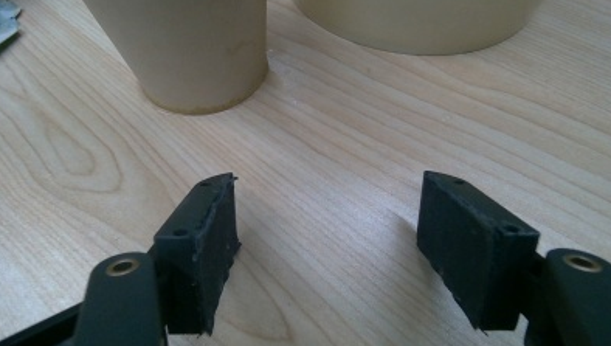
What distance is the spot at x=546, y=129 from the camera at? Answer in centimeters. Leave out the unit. 13.2
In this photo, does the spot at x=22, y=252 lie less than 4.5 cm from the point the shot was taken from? no
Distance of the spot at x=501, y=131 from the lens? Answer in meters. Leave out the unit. 0.131
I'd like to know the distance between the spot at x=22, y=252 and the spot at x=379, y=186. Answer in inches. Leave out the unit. 4.6
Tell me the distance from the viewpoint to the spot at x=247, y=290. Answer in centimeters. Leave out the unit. 9.9
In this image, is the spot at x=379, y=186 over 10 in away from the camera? no
